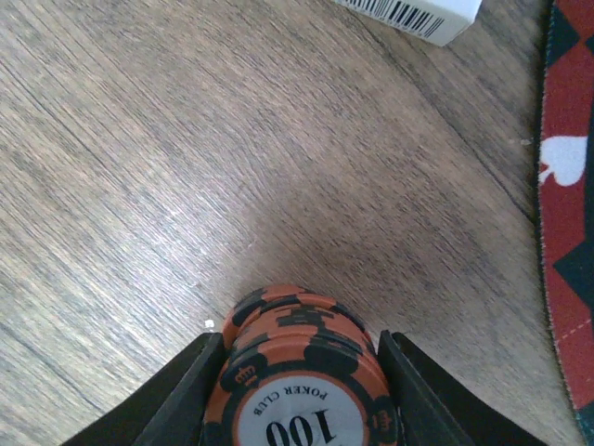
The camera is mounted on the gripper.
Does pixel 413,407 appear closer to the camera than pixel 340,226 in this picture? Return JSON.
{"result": true}
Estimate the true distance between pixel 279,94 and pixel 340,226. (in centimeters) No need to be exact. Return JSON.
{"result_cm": 4}
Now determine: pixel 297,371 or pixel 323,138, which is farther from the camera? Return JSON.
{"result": "pixel 323,138"}
